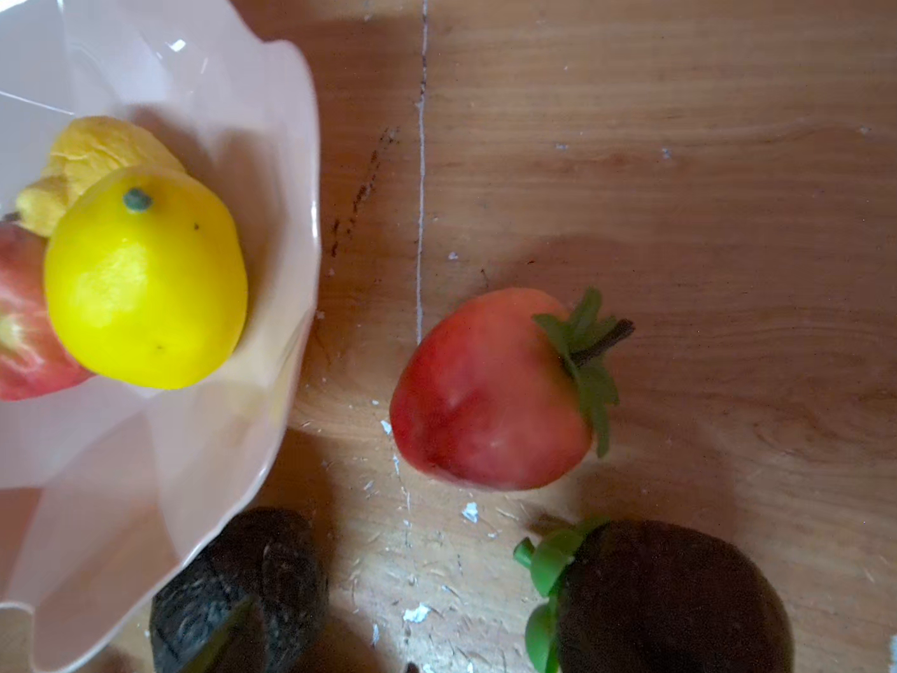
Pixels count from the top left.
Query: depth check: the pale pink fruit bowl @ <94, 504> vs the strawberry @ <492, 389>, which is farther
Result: the pale pink fruit bowl
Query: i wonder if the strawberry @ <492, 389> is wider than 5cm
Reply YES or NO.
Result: YES
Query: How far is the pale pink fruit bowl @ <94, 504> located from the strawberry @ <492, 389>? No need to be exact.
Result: 18cm
